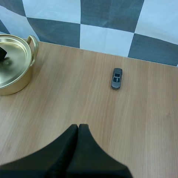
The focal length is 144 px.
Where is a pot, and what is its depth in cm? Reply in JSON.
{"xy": [3, 82], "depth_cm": 32.9}
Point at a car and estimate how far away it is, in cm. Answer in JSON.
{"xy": [116, 77], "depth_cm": 39.9}
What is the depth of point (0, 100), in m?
0.38
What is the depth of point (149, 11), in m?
0.34
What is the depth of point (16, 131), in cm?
34.7
